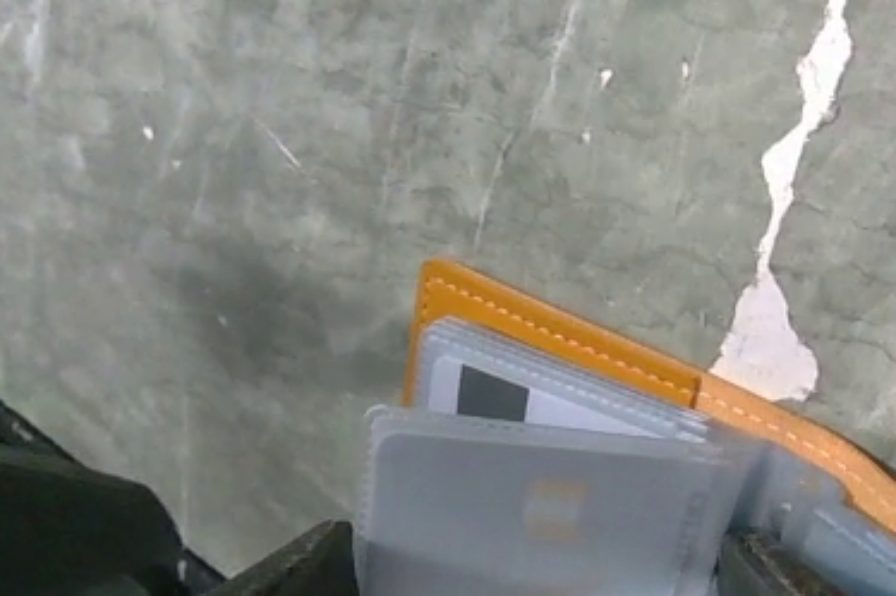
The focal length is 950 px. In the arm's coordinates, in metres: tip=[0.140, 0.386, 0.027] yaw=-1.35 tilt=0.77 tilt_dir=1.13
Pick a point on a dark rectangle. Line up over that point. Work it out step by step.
Dark rectangle: at (489, 398)
Spot straight below the gripper: (559, 535)
Offset right in the image ≈ -0.020 m
Offset up in the image ≈ 0.016 m
Image right, in the arm's axes = (cos(yaw), sin(yaw)) = (cos(-1.35), sin(-1.35)) = (0.219, -0.976)
Image up, in the arm's axes = (-sin(yaw), cos(yaw)) = (0.976, 0.219)
Move = offset right * image right + offset up * image up = -0.020 * (0.219, -0.976) + 0.016 * (0.976, 0.219) = (0.011, 0.023) m
Goal = tip + move = (0.140, 0.386) + (0.011, 0.023) = (0.151, 0.409) m
Distance to move = sqrt(0.011^2 + 0.023^2) = 0.025 m
Lined up before the move (within 0.02 m)? 0.025 >= 0.02, so no
